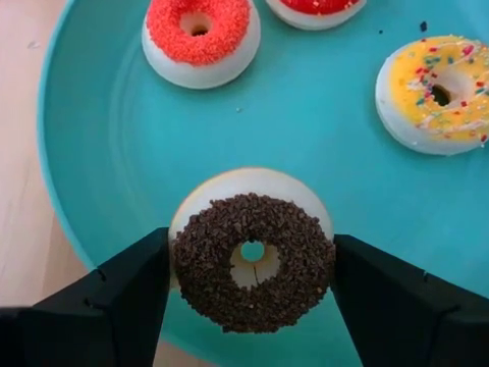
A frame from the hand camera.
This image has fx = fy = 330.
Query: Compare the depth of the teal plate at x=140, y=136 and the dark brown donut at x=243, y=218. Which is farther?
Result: Looks like the teal plate.
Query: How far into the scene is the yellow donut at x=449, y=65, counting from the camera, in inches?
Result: Looks like 5.0 inches.
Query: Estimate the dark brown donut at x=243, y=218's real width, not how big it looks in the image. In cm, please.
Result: 4.4 centimeters
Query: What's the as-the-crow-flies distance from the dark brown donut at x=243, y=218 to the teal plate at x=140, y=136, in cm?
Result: That's roughly 7.3 centimeters.
